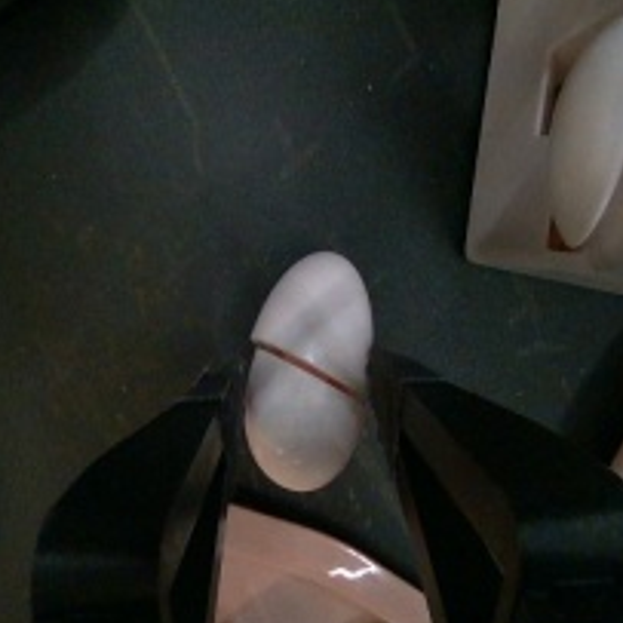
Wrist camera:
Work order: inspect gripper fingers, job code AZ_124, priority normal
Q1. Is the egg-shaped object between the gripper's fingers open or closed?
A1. Closed

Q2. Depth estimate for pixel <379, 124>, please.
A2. 0.181 m

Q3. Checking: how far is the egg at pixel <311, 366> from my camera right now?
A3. 0.141 m

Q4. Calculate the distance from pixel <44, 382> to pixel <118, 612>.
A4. 0.122 m

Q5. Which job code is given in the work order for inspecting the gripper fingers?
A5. The job code is AZ_124.

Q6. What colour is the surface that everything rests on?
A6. Dark greenish grey

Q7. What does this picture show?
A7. A black gripper is positioned around a white egg-shaped object on a dark surface, with a pale tray holding another white rounded object at the upper right and a shiny pinkish item at the bottom.

